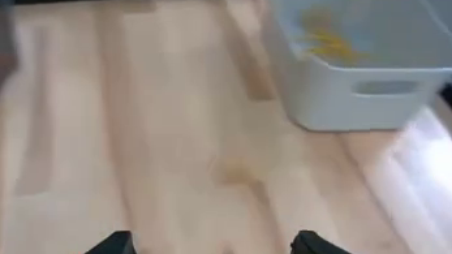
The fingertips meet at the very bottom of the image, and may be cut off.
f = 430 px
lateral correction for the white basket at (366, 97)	Right.
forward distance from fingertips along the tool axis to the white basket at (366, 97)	10.9 in.
